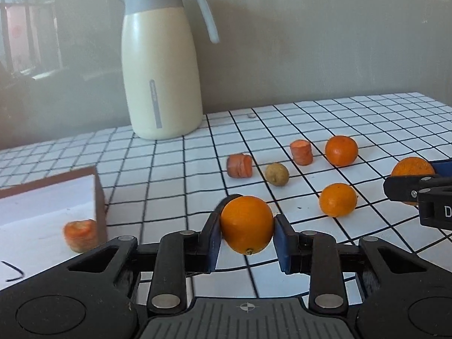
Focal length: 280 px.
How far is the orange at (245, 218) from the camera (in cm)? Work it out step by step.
Actual size ≈ 3.1 cm
Edge pixels: (239, 197), (256, 252)
Size in pixels = √((256 - 239)² + (252 - 197)²) = 58 px
Depth = focal length × actual size / size in pixels = 280 × 3.1 / 58 = 15.0 cm
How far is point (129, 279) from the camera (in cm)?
7.8
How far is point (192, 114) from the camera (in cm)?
46.9
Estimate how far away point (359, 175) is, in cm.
32.9
